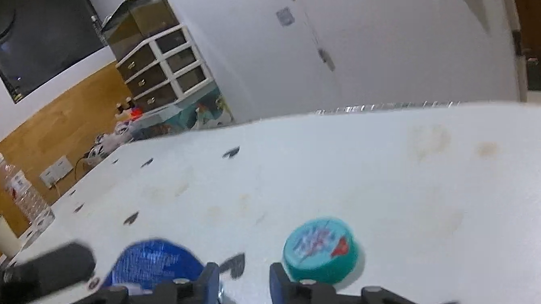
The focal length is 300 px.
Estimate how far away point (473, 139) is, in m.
0.21
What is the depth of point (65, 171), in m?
1.32
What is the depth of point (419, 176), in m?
0.21
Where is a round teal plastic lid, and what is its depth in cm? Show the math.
Pixel: (320, 251)
Edges: (283, 250), (357, 250)
Apparent span = 357 - 283 = 74 px
True span: about 4.8 cm
Depth = focal length * true span / apparent span = 300 * 4.8 / 74 = 19.5 cm
